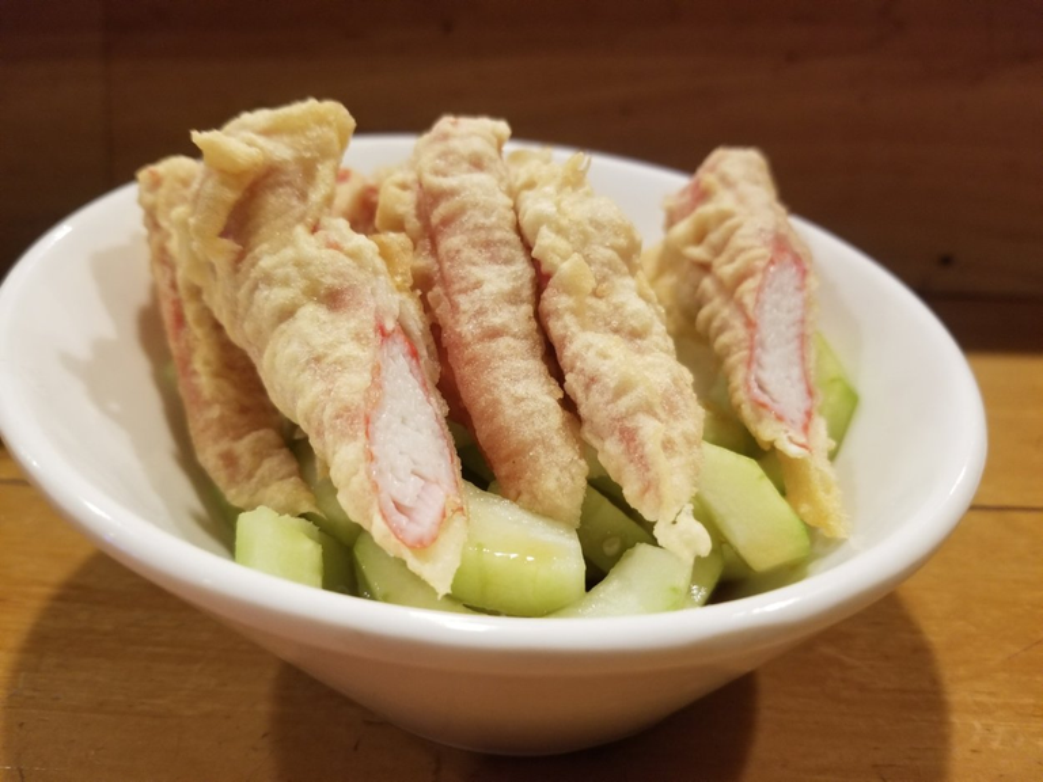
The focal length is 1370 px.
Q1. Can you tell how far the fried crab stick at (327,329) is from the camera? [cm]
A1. around 22.9cm

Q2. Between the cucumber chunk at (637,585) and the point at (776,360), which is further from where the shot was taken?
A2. the point at (776,360)

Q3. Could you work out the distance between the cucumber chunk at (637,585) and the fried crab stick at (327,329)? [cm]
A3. around 6.6cm

